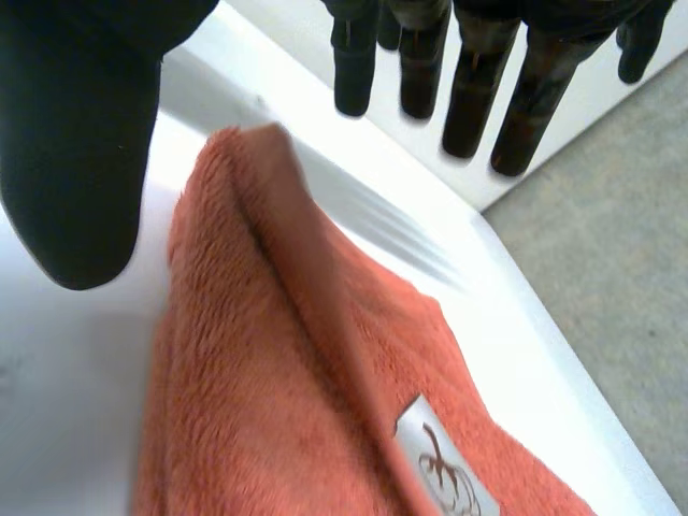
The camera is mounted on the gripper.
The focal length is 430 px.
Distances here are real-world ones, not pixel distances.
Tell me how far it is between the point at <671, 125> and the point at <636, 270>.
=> 24.9 centimetres
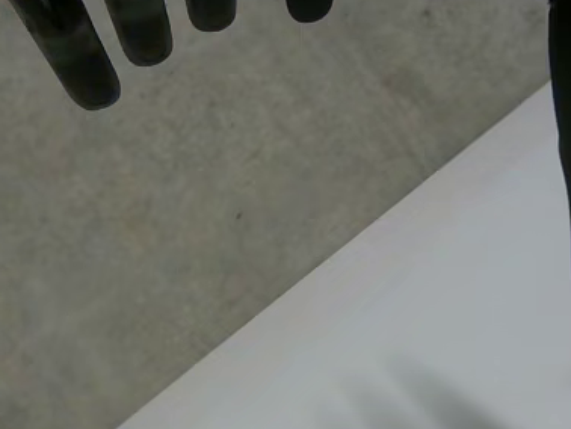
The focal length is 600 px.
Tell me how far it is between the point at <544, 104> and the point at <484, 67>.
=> 9.1 centimetres
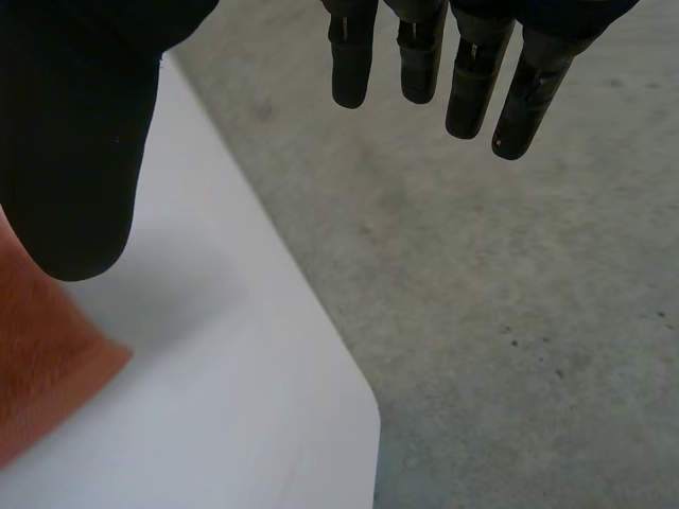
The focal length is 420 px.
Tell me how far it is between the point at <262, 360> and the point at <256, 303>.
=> 6.6 centimetres
